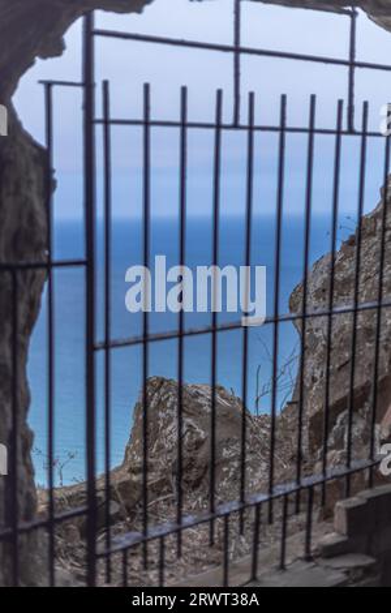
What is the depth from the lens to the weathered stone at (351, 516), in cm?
371.5
